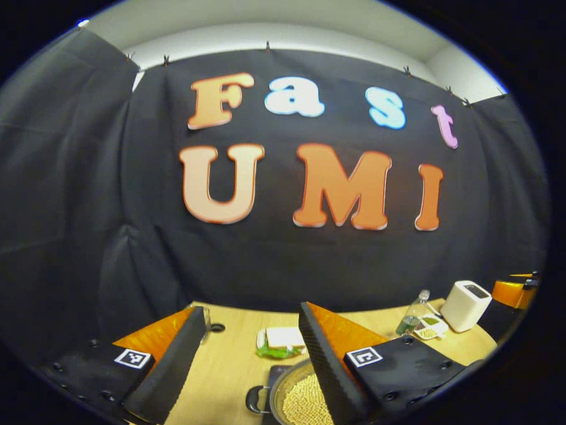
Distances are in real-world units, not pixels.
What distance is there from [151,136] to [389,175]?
0.945 metres

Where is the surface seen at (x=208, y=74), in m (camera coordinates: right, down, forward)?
(-0.302, -0.735, 0.668)

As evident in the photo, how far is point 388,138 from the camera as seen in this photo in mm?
662

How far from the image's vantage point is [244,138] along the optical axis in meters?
0.679

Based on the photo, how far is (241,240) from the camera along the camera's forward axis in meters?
0.698

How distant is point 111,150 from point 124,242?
0.398 m

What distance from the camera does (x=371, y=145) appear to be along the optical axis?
668mm

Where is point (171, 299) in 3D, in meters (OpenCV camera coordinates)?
(-0.461, 0.429, 0.681)

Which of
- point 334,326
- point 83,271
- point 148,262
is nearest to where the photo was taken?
point 334,326

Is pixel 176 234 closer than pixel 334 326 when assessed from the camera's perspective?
No

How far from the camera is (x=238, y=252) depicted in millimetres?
701

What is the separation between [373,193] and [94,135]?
1010mm

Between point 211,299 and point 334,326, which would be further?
point 211,299

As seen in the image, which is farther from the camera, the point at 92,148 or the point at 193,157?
the point at 193,157

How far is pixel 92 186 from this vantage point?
1.345ft

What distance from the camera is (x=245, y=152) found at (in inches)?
26.53

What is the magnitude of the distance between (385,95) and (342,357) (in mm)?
1008

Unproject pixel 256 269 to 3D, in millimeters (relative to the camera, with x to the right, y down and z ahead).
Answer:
(-93, 237, 706)

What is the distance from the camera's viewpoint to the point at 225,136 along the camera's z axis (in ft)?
2.230

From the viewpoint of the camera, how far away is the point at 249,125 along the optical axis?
2.221 feet

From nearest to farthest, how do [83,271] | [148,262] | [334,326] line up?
1. [334,326]
2. [83,271]
3. [148,262]

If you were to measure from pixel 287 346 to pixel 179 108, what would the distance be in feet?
3.465

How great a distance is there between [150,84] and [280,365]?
1348mm
